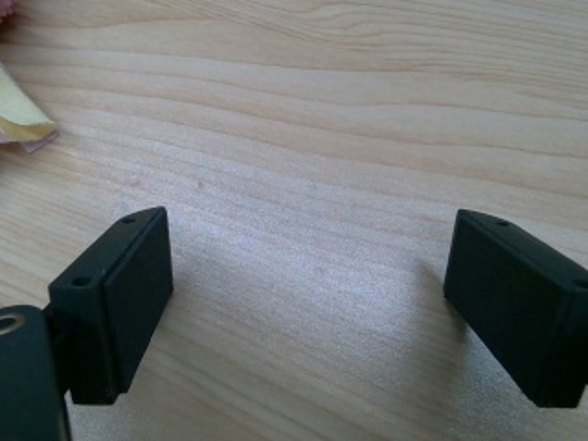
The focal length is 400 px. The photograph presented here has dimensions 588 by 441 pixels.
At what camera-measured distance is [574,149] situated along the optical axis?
130mm

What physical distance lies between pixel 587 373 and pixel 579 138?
97 mm

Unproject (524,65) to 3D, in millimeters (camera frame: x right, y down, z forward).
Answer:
(83, -56, 148)

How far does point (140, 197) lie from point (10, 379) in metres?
0.07

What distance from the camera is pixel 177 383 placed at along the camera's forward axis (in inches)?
3.58

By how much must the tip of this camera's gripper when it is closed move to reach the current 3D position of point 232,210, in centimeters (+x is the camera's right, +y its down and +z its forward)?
(-2.2, -0.9, 0.1)

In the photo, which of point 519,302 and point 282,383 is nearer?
point 519,302

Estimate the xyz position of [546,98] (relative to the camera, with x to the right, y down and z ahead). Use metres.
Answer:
(0.087, -0.042, 0.140)

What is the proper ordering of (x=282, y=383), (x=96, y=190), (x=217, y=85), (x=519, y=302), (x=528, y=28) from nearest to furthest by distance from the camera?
(x=519, y=302) → (x=282, y=383) → (x=96, y=190) → (x=217, y=85) → (x=528, y=28)

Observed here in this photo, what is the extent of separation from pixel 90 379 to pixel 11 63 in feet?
0.43

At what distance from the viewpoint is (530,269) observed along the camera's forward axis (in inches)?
2.66

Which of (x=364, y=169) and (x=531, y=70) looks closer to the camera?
(x=364, y=169)

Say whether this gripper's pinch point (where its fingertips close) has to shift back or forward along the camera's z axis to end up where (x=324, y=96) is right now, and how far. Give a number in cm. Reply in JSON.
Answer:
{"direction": "forward", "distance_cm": 2.4}

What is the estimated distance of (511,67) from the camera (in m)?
0.15

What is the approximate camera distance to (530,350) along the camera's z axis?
67 mm

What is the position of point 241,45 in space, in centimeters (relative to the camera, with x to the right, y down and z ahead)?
(-2.0, -6.5, 14.8)

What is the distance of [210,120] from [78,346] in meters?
0.09

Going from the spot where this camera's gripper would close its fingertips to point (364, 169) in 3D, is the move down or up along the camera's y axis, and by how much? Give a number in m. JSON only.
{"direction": "up", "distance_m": 0.022}

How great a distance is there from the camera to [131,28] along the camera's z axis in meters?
0.15

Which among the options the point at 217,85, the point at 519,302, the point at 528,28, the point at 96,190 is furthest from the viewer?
the point at 528,28

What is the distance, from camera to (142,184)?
0.384 feet

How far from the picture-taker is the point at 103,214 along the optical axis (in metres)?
0.11

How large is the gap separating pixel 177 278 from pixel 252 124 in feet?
0.18

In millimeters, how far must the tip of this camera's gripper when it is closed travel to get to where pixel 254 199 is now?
20

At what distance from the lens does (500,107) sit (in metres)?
0.14

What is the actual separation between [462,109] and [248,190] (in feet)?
0.25
